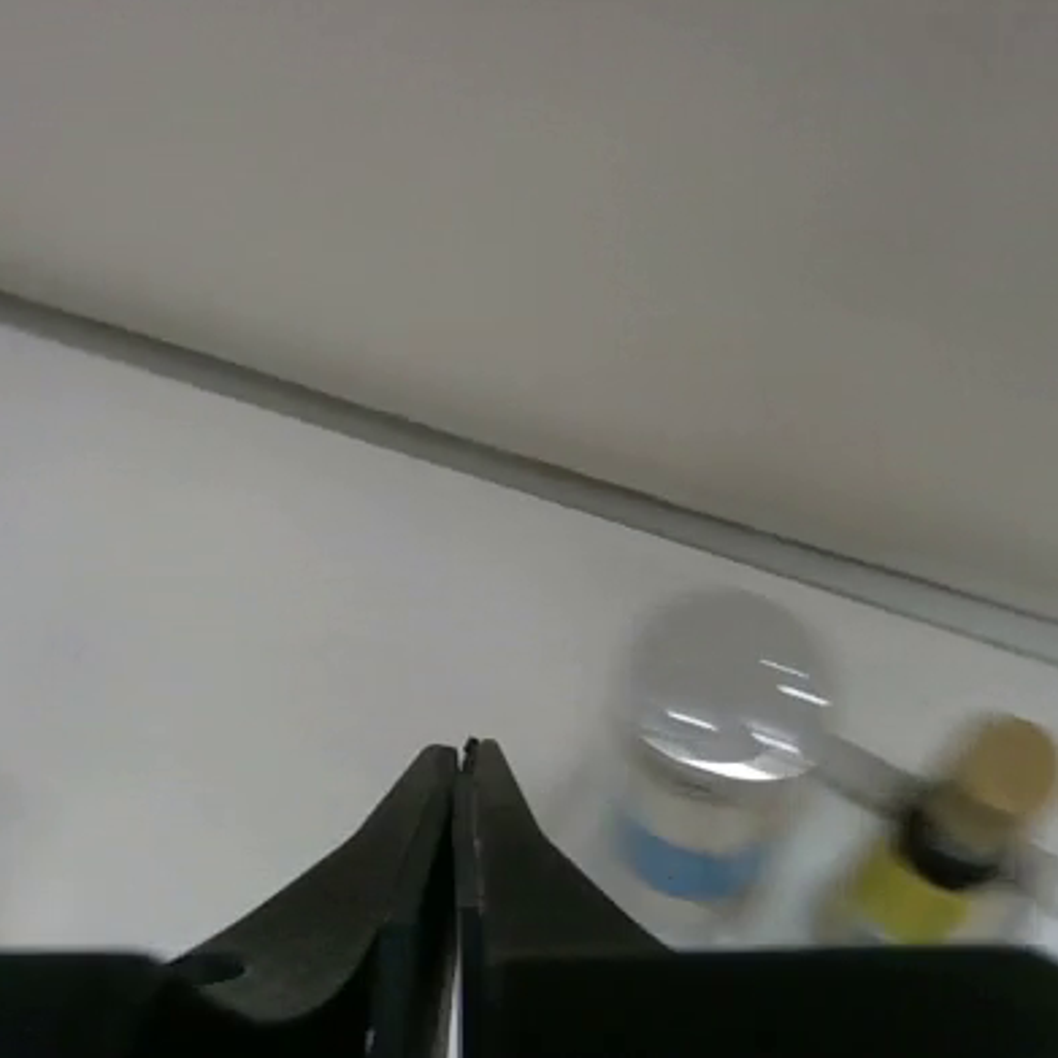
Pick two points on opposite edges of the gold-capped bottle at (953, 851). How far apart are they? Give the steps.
Real size ≈ 3.2 cm
Edge pixels: (905, 809), (996, 889)
Size in the image = sqrt((996 - 905)^2 + (889 - 809)^2) = 121 px
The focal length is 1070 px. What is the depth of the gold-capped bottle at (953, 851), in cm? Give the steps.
Depth = focal length * real size / size in the image = 1070 * 3.2 / 121 = 28.3 cm
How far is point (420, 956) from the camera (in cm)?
7.7
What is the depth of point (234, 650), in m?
0.479
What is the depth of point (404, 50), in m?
0.375
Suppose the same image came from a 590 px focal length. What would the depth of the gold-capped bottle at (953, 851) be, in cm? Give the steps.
Depth = focal length * real size / size in the image = 590 * 3.2 / 121 = 15.6 cm
